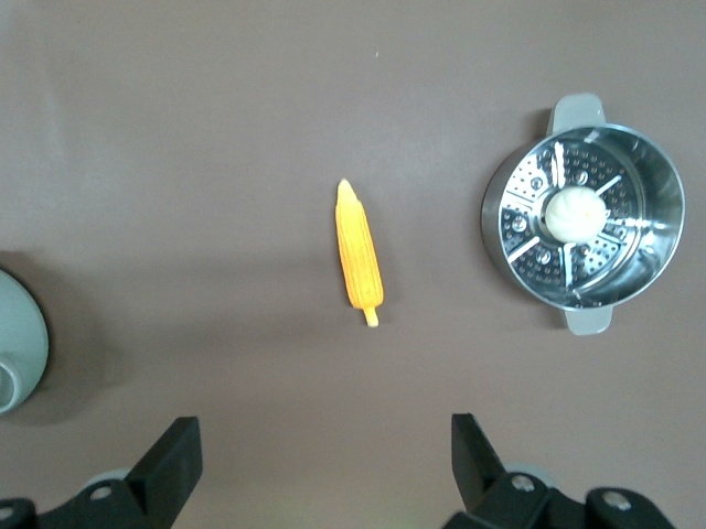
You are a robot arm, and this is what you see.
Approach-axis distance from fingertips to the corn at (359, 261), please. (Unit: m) 0.424 metres.
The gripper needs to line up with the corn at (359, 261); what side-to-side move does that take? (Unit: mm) 19 millimetres to the right.
